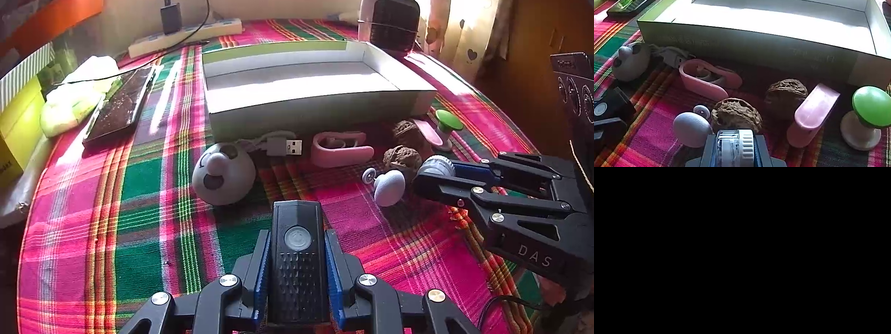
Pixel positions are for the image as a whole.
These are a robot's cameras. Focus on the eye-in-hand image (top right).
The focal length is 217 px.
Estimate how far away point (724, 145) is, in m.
0.106
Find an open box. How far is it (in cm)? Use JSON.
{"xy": [752, 47], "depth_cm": 17.3}
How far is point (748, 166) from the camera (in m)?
0.102
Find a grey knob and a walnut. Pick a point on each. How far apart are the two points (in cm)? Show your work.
Grey knob: pixel (692, 129), depth ≈ 13.1 cm
Walnut: pixel (736, 113), depth ≈ 12.6 cm
Gap across the image ≈ 2.9 cm
Depth gap = 13.1 − 12.6 = 0.5 cm
Straight-line distance = √(gap across the image² + depth gap²) = √(2.9² + 0.5²) = 2.9 cm
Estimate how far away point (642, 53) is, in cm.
19.5
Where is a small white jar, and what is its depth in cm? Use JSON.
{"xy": [736, 162], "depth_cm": 10.3}
